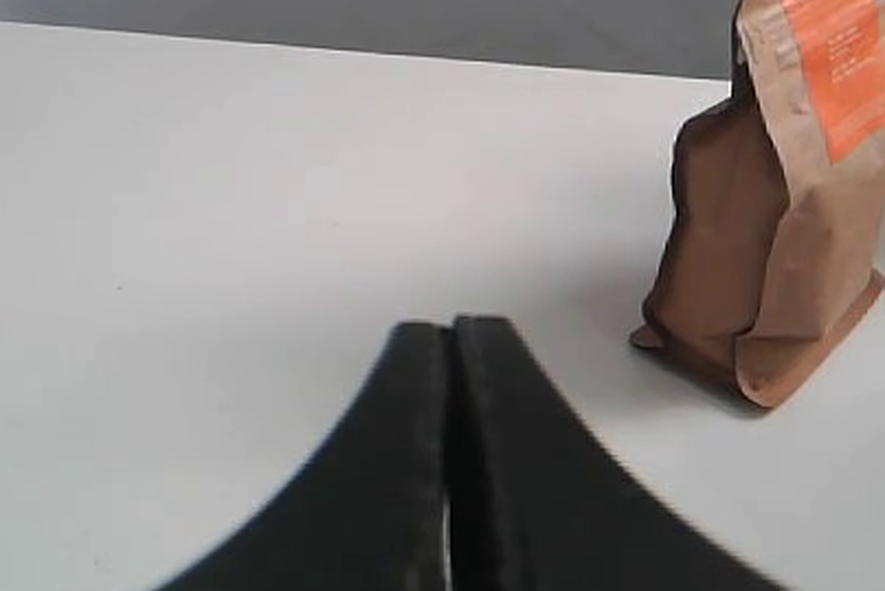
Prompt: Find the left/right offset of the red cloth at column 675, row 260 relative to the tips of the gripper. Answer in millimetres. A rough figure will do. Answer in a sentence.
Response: I'd need a view that shows the red cloth, and this one doesn't.

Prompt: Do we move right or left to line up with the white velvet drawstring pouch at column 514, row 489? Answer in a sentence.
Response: The camera can't see the white velvet drawstring pouch from here.

